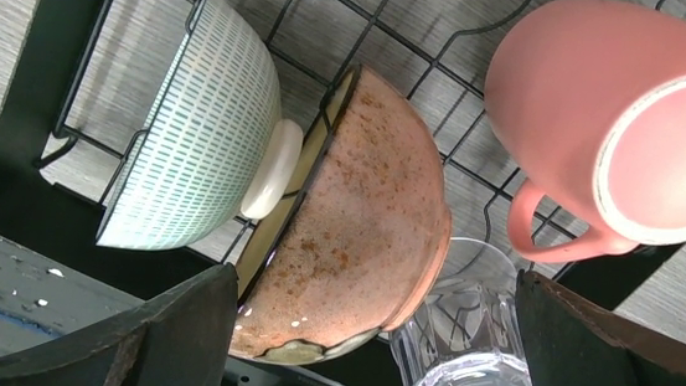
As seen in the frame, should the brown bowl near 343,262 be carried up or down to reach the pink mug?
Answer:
Up.
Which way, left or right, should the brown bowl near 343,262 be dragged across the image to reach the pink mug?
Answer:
Right.
